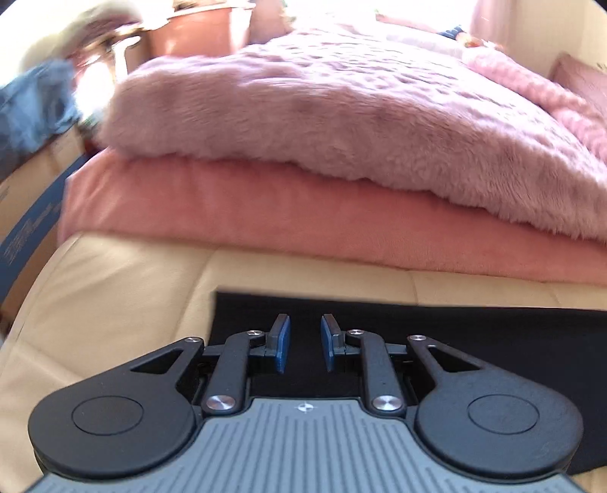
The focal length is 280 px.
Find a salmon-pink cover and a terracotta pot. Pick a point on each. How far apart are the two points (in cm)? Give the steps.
Salmon-pink cover: pixel (227, 212), depth ~ 27.6 cm
Terracotta pot: pixel (193, 30), depth ~ 119.6 cm
Difference across the image ~ 144.0 cm
Depth difference = 119.6 - 27.6 = 92.0 cm
Distance = sqrt(difference across the image**2 + depth difference**2) = sqrt(144.0**2 + 92.0**2) = 170.9 cm
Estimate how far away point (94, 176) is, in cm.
30.5
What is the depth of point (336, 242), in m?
0.271
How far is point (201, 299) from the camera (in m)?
0.245
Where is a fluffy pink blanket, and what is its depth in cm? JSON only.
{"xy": [323, 113], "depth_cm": 24.6}
